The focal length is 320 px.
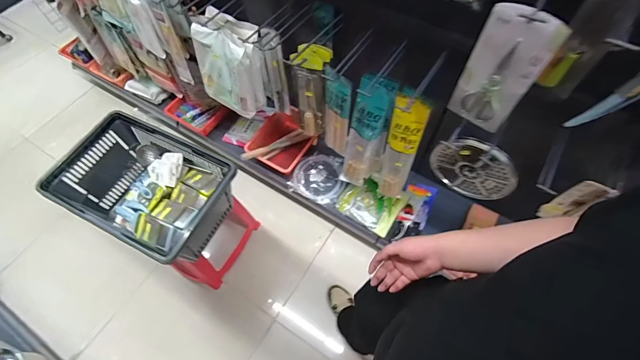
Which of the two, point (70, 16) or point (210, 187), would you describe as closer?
point (210, 187)

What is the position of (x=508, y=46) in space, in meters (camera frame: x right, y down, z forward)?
(0.338, -0.239, 0.576)

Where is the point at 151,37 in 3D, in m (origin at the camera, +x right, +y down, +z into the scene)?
(-0.664, -0.560, 1.255)

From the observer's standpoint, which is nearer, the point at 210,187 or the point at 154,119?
the point at 210,187

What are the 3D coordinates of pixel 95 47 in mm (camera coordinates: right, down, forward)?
(-1162, -684, 1656)

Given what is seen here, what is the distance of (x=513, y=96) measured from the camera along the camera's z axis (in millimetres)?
638

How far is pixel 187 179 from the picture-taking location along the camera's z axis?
1.00 meters

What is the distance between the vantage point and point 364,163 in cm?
117.2

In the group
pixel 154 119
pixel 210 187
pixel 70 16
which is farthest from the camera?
pixel 154 119

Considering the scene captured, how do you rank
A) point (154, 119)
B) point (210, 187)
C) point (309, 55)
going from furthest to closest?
point (154, 119) > point (210, 187) > point (309, 55)

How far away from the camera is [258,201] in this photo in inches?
85.56

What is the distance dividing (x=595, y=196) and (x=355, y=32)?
0.86m

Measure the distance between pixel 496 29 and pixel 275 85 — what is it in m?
0.80

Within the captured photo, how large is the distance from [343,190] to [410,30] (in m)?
0.76

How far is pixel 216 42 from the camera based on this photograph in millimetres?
1042

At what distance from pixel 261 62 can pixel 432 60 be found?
587mm

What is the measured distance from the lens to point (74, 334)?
1369mm

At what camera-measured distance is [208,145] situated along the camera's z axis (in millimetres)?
1684

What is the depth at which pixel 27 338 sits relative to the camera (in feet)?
4.31

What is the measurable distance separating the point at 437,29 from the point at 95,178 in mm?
1237

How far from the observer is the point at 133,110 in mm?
1987

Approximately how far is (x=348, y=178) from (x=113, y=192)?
0.83 metres
